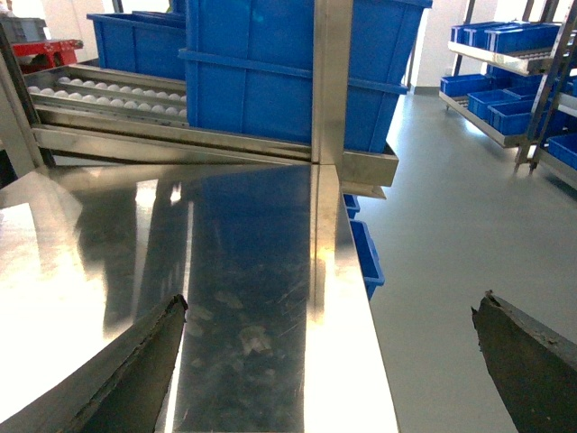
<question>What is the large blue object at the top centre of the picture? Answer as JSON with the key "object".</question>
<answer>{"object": "plastic bin"}</answer>
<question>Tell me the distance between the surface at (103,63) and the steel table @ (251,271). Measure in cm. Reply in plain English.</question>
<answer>Taking depth into account, the surface at (103,63) and the steel table @ (251,271) are 108.8 centimeters apart.</answer>
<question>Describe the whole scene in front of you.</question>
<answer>You are looking over a shiny, reflective metal work surface that has nothing on it. Behind it are blue plastic bins resting on a conveyor with rollers, and more blue containers sit on racks to the right above a plain grey floor. The two dark fingers of your gripper show at the lower left and lower right.</answer>
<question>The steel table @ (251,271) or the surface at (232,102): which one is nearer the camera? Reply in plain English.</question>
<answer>Measured from the camera, the closer of the steel table @ (251,271) and the surface at (232,102) is the steel table @ (251,271).</answer>
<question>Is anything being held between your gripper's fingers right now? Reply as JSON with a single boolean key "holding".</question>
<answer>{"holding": false}</answer>
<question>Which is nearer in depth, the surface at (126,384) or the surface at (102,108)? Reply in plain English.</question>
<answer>For the surface at (126,384) versus the surface at (102,108), closer to the camera is the surface at (126,384).</answer>
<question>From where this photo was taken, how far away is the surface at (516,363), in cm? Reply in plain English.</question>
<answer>Relative to the camera, the surface at (516,363) sits at a depth of 8.2 centimeters.</answer>
